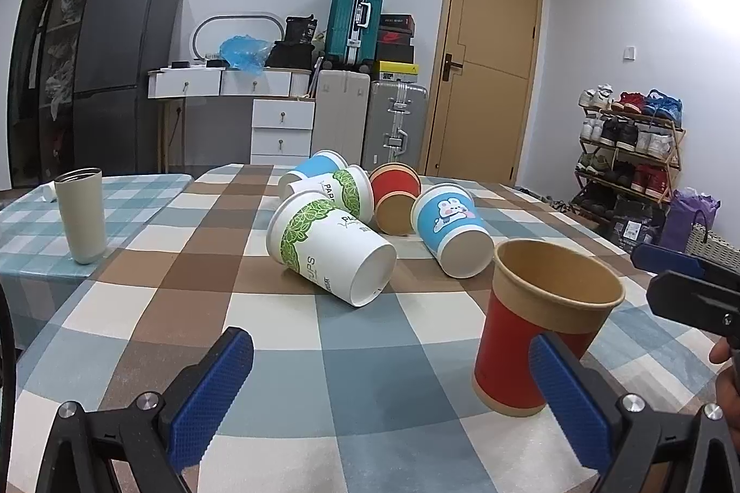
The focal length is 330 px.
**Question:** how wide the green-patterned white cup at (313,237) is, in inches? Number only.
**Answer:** 2.6

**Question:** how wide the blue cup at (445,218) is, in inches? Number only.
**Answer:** 2.5

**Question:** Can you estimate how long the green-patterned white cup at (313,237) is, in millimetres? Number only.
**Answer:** 116

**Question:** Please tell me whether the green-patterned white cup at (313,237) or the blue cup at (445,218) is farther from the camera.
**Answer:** blue cup

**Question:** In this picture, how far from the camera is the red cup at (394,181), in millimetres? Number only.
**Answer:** 457

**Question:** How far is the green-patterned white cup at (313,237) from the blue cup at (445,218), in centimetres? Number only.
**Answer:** 15.0

